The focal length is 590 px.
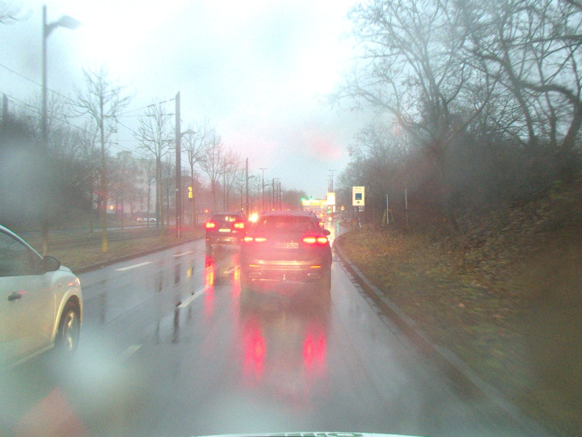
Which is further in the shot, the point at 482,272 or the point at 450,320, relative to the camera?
the point at 482,272

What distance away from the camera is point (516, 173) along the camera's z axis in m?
21.0

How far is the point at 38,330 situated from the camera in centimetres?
513

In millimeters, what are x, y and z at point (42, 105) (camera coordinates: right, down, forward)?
(-17092, -7424, 40264)

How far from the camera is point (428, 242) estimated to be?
21024 mm

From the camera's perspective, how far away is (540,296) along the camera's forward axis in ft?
27.9

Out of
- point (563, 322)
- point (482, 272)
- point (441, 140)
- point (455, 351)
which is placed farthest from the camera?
point (441, 140)

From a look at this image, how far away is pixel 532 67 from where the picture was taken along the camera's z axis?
36.5 ft

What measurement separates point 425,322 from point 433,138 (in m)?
14.7

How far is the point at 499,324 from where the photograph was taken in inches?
295

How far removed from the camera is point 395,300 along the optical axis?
9930 millimetres

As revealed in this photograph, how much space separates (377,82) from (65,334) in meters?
18.6

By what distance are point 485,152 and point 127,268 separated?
1492 cm

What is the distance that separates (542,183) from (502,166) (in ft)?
12.1

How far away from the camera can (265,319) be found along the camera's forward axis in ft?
35.7

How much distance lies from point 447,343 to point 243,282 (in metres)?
5.09

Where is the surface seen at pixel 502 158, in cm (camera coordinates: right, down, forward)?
(818, -222, 2280)

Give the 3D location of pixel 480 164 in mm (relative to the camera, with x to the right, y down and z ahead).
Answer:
(7424, -2000, 23032)

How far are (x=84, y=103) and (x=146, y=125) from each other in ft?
30.9

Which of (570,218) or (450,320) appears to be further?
(570,218)

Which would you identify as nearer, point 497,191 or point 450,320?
point 450,320

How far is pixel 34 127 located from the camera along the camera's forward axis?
40.1 metres

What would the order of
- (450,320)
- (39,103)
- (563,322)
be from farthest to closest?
(39,103)
(450,320)
(563,322)
